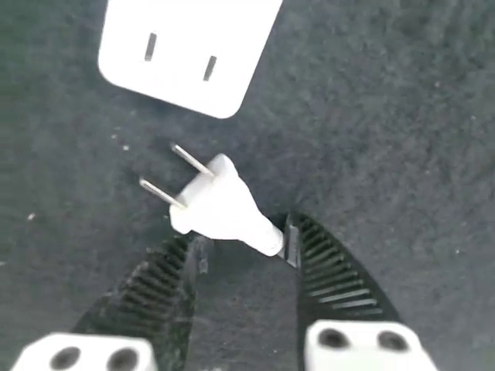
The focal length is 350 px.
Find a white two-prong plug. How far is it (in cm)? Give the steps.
Location: (221, 204)
Edge pixels: (181, 233), (245, 184)
Size in pixels = √((245 − 181)² + (233 − 184)²) = 81 px
Actual size ≈ 2.5 cm
Distance = focal length × actual size ÷ size in pixels = 350 × 2.5 ÷ 81 = 10.8 cm
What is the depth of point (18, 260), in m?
0.108
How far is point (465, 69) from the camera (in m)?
0.100
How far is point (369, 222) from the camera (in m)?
0.125
